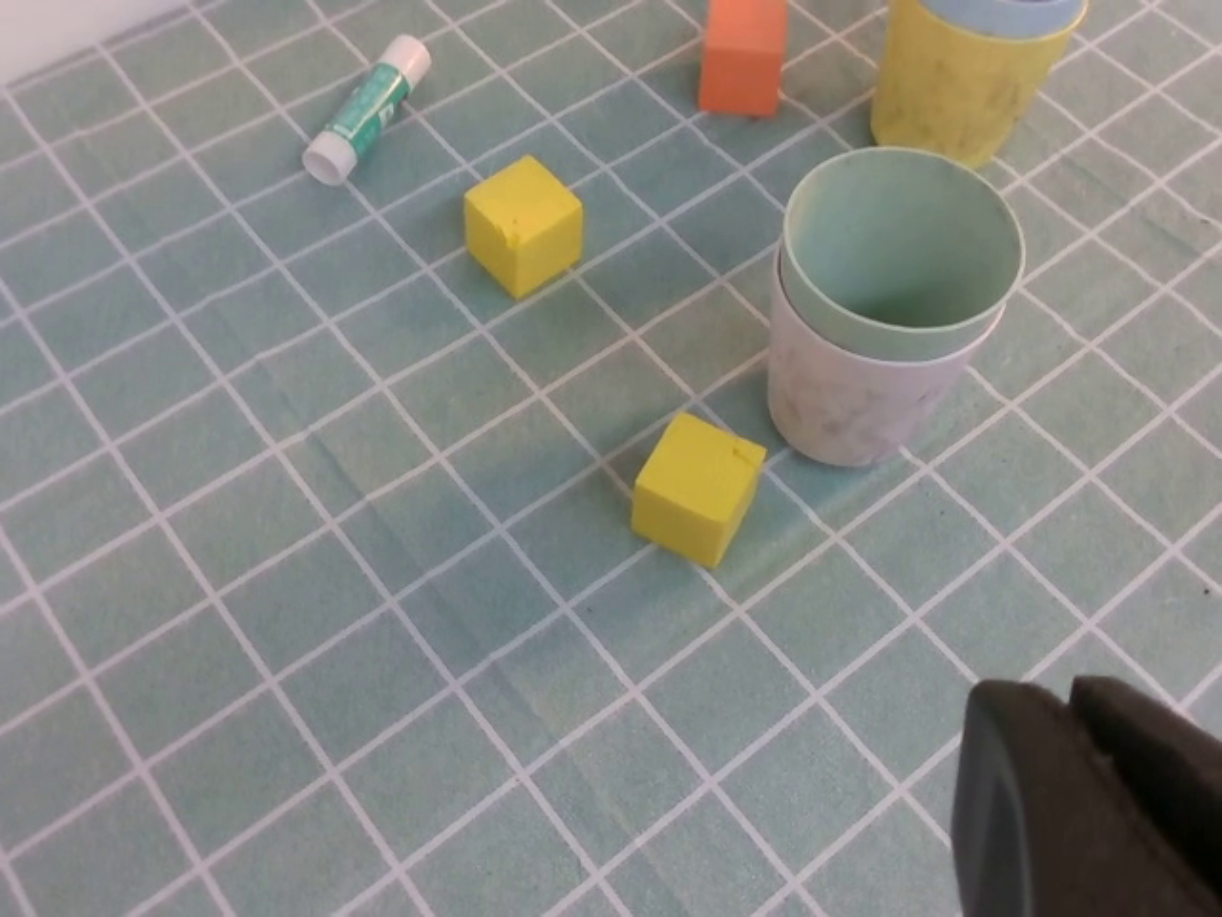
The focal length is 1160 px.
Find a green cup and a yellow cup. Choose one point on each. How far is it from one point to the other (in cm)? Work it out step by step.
Green cup: at (902, 247), depth ≈ 41.7 cm
Yellow cup: at (957, 86), depth ≈ 46.9 cm
Offset in the image plane ≈ 8.2 cm
Depth offset = 46.9 − 41.7 = 5.2 cm
Straight-line distance = √(offset in the image plane² + depth offset²) = √(8.2² + 5.2²) = 9.7 cm
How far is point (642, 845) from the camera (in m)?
0.37
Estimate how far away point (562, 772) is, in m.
0.38
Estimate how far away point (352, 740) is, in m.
0.39
